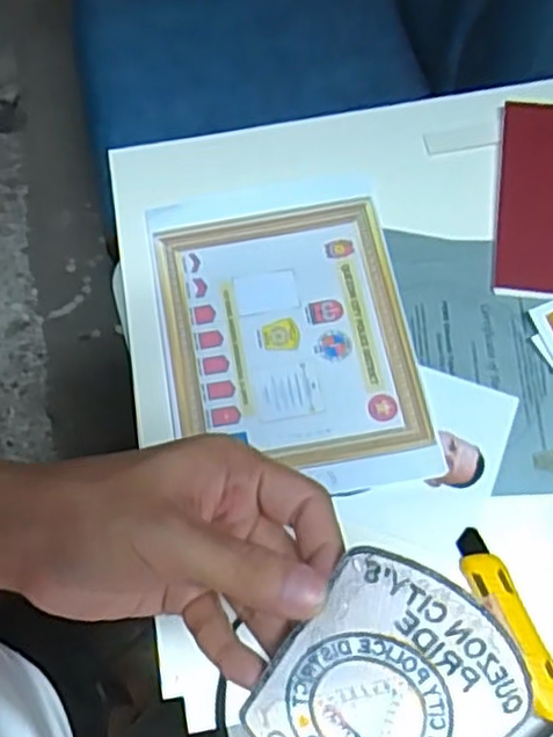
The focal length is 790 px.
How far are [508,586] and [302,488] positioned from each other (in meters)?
0.355

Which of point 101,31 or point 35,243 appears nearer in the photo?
point 101,31

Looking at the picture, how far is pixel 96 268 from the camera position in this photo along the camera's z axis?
1564 mm

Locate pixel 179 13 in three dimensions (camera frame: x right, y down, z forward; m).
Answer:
(-0.152, -0.552, 1.253)

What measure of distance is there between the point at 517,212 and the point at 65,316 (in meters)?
1.002

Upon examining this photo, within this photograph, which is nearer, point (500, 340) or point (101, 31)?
point (500, 340)

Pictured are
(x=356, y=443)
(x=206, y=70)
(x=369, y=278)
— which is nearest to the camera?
(x=356, y=443)

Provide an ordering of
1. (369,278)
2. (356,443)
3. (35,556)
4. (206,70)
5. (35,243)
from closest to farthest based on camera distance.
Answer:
(35,556) → (356,443) → (369,278) → (206,70) → (35,243)

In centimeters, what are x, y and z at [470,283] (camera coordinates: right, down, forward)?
(17.2, -7.5, 71.2)

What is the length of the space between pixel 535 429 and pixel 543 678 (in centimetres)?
19.7

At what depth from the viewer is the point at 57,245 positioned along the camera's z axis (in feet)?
5.253

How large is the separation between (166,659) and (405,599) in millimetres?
378

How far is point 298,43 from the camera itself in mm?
1207

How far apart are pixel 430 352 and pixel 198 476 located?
0.423 metres

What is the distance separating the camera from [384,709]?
0.272 meters

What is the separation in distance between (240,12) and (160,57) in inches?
5.56

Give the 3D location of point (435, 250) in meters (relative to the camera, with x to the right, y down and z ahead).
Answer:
(0.144, -0.107, 0.729)

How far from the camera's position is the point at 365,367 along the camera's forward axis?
0.677 meters

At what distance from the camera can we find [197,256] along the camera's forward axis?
728 millimetres

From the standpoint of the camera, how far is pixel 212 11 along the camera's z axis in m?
1.235

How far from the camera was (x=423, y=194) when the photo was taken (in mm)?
745

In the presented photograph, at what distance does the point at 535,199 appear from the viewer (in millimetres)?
754
